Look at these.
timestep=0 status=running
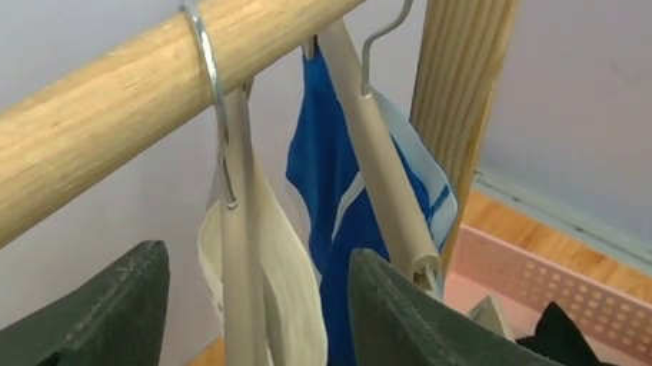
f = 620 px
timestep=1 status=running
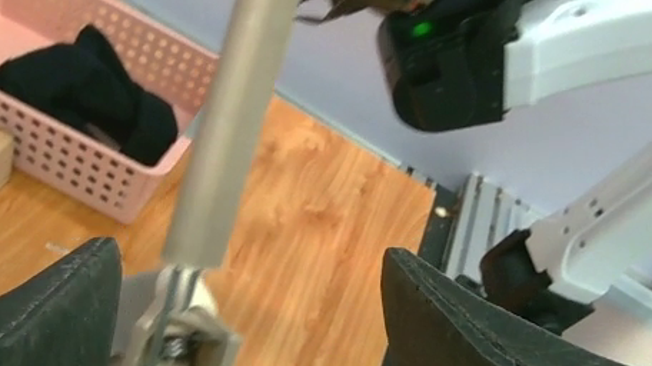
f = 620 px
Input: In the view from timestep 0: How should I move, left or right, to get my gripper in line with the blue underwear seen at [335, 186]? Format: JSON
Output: {"answer": "right"}
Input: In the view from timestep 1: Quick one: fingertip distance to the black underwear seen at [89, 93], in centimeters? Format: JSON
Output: {"answer_cm": 44.9}
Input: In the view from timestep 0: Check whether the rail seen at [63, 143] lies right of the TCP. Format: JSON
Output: {"answer": false}
